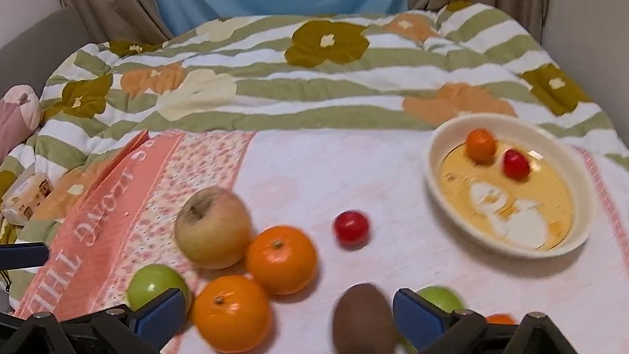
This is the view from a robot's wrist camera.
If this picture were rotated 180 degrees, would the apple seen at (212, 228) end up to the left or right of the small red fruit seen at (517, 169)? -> Right
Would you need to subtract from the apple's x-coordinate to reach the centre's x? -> No
